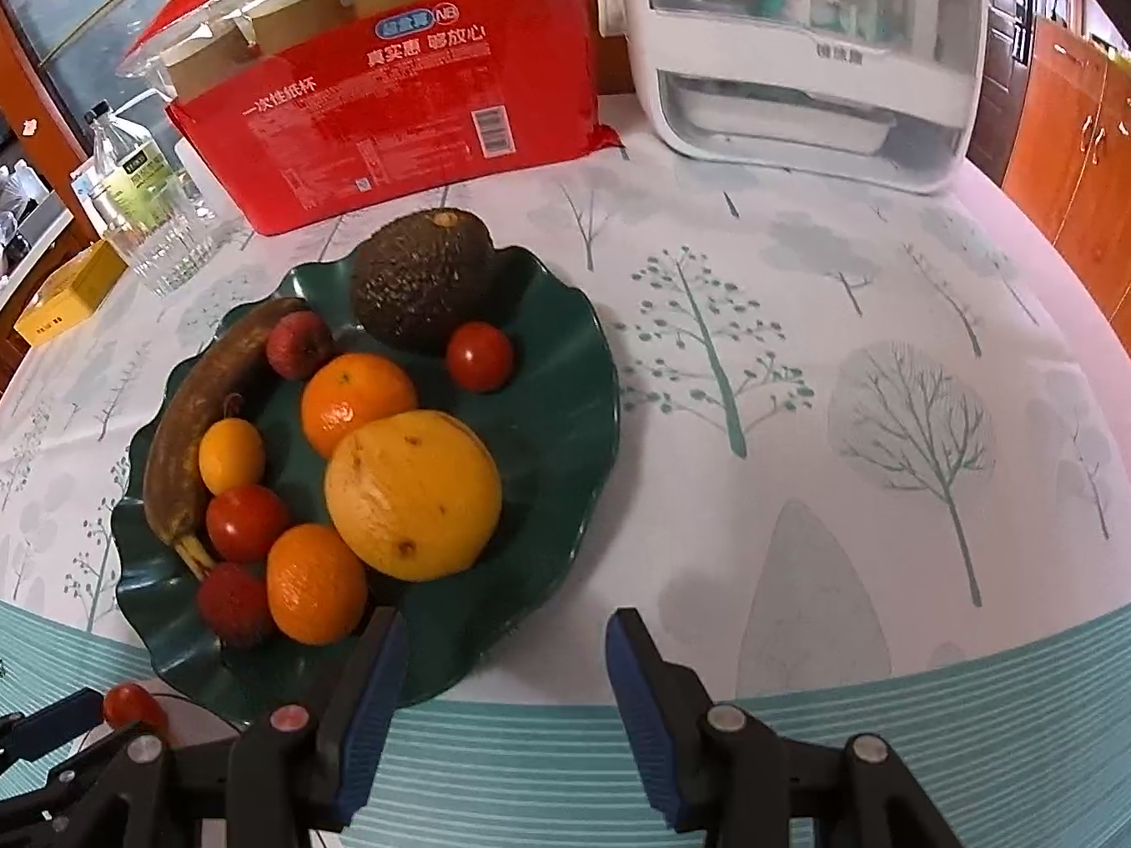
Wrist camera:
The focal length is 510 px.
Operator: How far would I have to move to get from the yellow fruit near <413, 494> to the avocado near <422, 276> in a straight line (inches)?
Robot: It comes to 3.6 in.
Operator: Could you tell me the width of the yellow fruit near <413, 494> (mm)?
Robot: Maybe 51 mm.
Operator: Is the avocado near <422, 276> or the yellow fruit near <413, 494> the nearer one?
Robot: Should be the yellow fruit.
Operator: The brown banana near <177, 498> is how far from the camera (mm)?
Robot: It's 191 mm away.
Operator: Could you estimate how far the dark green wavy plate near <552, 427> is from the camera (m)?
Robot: It's 0.185 m away.
